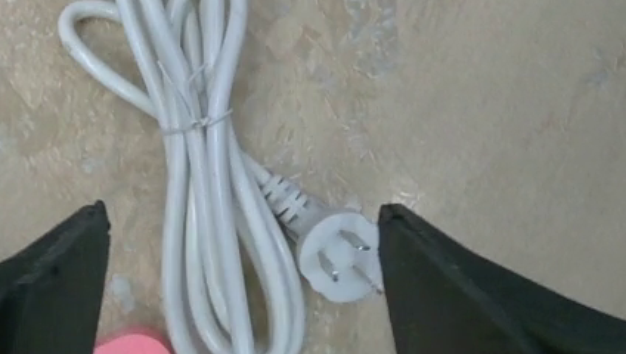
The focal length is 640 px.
From the camera, how far is pixel 236,46?
Roughly 23.5 centimetres
From pixel 236,46, how far is pixel 613,278?
Roughly 20.0 centimetres
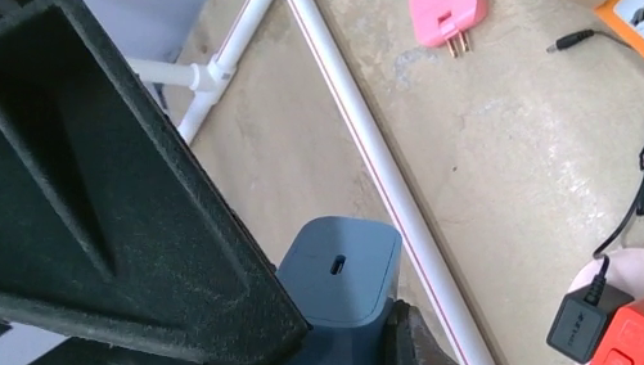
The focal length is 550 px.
From the camera, how far is pixel 36,280?
Roughly 10.5 centimetres
From pixel 36,280, how far is pixel 478,202?
Roughly 37.9 centimetres
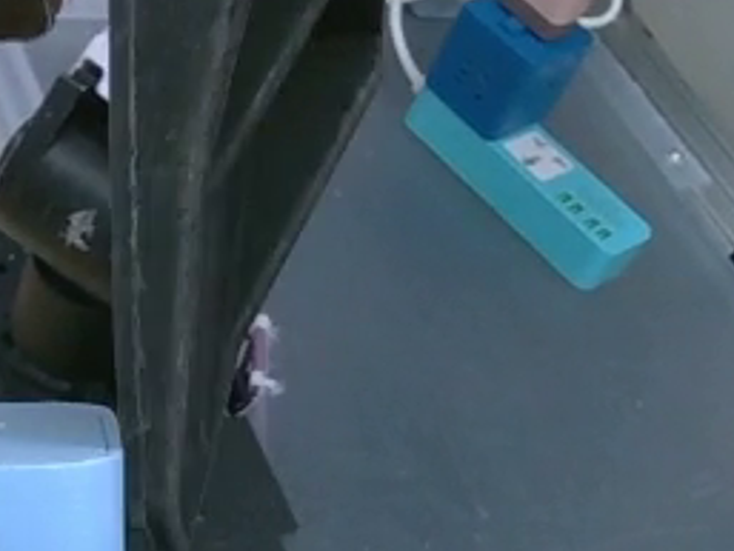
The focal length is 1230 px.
From the camera, how far is pixel 398,58?
Roughly 84.4 centimetres
From pixel 398,58, how far is pixel 24,29?
Roughly 68.3 centimetres
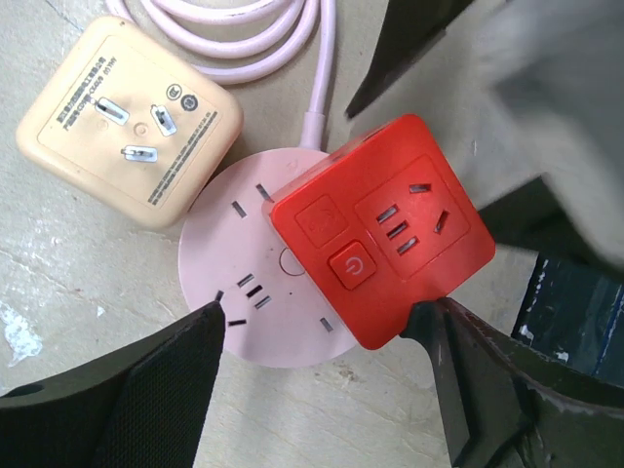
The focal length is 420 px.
From the camera, how far is pixel 156,379?
Roughly 10.1 centimetres
From pixel 181,45, how far is pixel 305,445?
Roughly 21.4 centimetres
